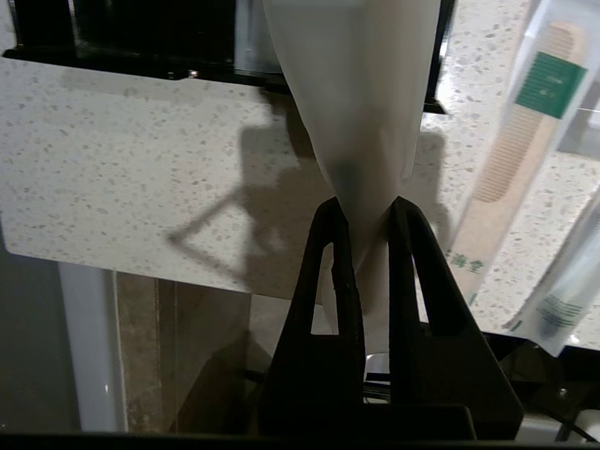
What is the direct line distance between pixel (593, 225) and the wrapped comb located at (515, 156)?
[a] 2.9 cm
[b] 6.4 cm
[b]
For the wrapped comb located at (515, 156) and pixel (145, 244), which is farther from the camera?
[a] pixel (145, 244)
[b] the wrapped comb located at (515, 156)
[a]
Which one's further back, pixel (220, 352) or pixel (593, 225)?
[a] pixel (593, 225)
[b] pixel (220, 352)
[b]
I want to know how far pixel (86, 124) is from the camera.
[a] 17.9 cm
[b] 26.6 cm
[b]
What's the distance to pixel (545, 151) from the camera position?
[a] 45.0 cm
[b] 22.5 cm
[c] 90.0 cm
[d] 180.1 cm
[b]
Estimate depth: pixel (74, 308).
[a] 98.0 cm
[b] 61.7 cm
[b]
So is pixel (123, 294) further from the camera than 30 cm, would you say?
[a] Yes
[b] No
[a]
